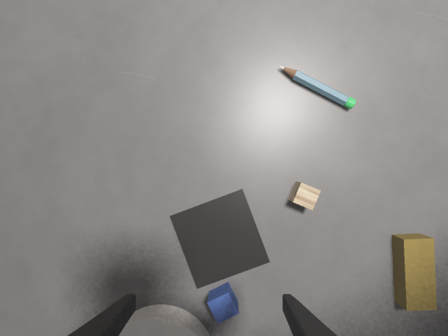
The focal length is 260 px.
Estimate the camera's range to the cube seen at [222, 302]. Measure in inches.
9.9 inches
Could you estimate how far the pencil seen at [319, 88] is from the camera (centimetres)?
26.2 centimetres
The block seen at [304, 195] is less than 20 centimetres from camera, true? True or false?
false
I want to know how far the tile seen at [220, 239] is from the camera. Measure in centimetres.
27.3 centimetres
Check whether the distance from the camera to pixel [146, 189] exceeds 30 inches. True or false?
false
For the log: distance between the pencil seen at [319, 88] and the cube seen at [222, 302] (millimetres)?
235 millimetres
